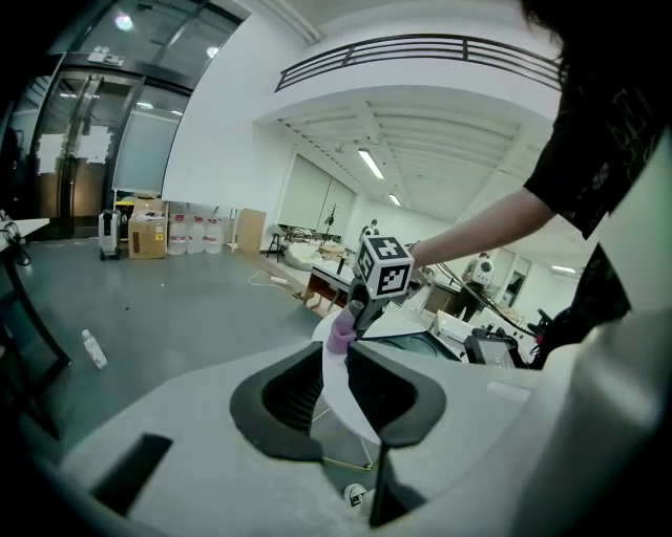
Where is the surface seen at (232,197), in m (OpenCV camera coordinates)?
(-1.814, -1.191, 2.375)

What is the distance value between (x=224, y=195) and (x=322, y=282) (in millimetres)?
2299

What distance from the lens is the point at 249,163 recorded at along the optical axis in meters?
2.343

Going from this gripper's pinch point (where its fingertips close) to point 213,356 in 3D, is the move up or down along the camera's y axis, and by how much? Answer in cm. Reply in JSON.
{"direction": "down", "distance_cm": 50.5}

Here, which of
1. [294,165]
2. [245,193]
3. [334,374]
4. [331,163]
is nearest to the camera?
[334,374]

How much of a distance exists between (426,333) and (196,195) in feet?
10.146

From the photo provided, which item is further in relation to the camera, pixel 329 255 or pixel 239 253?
pixel 329 255

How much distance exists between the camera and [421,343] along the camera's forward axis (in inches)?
13.61

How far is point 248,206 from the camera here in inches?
105.71

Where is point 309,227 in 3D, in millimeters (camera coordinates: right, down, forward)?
(-759, -1090, 4397)

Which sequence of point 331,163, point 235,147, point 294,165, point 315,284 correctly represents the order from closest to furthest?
point 315,284, point 235,147, point 294,165, point 331,163

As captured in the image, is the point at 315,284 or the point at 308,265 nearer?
the point at 315,284

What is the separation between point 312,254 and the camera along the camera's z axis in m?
3.654

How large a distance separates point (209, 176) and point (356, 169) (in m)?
3.546

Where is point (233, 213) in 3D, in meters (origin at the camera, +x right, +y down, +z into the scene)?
(-1.659, -0.844, 2.247)

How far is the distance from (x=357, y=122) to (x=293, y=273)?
2761 millimetres

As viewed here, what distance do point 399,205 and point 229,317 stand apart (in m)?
5.031

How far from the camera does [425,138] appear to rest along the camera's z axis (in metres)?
1.778

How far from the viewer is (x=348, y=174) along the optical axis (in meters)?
4.655

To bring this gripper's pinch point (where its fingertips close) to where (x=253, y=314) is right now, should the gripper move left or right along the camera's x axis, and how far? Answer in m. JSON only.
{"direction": "left", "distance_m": 0.722}

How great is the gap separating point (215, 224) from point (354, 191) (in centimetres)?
434.2

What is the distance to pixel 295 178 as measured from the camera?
3385 mm

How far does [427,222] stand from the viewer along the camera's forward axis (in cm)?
429.9

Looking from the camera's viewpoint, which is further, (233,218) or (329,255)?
(329,255)

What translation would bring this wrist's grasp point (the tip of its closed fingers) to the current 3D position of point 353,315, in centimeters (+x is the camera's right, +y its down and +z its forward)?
(2.7, 4.7, 20.0)

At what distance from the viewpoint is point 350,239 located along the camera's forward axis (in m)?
5.234

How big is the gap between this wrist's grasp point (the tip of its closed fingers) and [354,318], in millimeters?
208
